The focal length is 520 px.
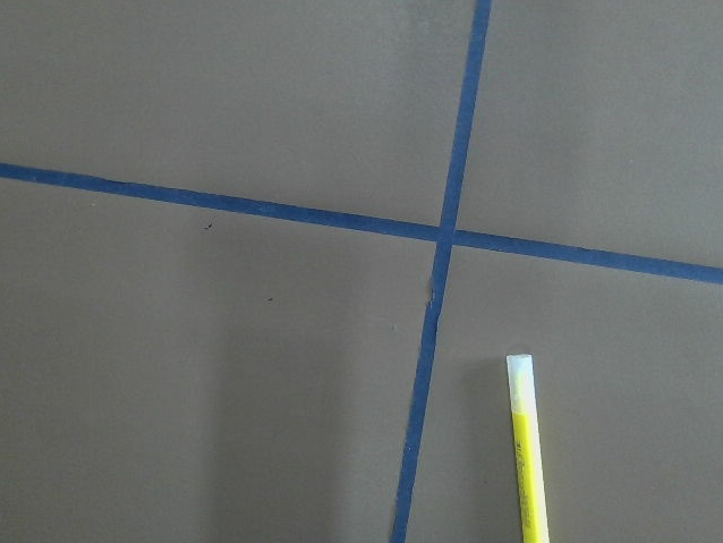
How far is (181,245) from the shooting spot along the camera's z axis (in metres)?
0.36

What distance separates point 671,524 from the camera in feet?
1.11

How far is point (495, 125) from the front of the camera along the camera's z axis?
34.4cm

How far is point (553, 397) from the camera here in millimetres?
343

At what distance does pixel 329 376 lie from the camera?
353 millimetres

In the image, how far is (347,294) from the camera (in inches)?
13.86

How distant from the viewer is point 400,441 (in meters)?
0.35

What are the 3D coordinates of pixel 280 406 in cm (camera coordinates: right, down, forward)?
(-5.5, 9.2, 35.6)

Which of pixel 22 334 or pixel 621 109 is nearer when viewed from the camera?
pixel 621 109

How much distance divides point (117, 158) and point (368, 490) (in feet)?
0.94

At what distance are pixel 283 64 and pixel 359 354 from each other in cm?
20.2

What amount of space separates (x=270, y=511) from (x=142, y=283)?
0.18 m

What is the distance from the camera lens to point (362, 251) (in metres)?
0.35

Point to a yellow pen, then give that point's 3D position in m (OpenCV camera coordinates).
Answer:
(527, 452), at (0.106, 0.116, 0.336)

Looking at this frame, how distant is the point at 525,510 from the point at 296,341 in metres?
0.18

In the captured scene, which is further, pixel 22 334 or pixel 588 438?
pixel 22 334

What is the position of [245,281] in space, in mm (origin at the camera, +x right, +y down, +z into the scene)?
(-79, 7, 357)
